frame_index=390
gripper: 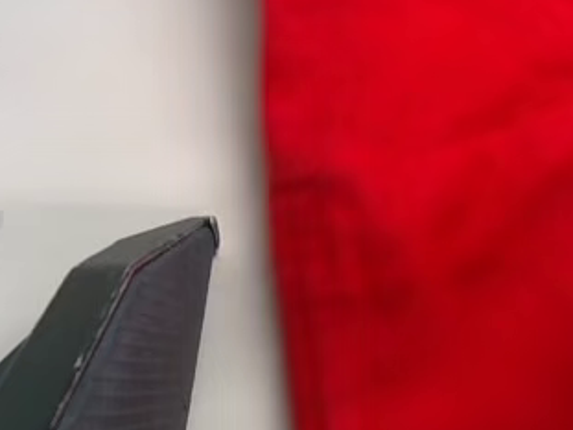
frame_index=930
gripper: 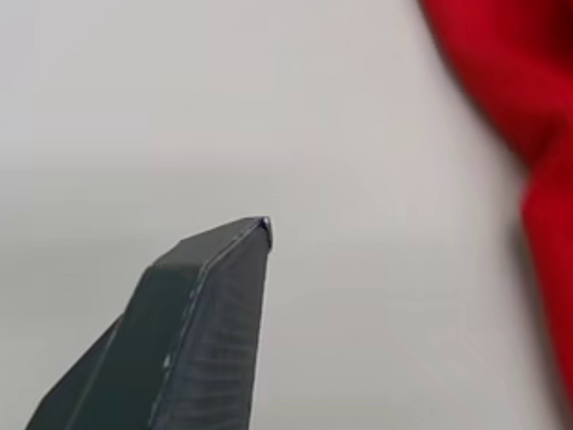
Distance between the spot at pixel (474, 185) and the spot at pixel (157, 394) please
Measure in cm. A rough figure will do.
13
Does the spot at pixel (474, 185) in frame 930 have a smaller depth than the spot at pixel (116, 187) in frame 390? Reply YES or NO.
NO
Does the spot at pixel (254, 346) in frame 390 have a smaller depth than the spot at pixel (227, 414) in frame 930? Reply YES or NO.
NO
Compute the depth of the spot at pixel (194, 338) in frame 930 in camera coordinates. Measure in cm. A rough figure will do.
7
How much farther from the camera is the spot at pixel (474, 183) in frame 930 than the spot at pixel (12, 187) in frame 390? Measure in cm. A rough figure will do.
7
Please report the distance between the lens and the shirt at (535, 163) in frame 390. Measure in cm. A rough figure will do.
11
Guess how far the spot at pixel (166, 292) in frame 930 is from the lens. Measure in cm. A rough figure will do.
7
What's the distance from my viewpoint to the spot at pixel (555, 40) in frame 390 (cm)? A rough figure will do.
12
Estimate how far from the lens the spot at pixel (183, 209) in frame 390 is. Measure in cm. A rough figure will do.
10
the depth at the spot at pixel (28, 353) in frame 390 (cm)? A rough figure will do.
7
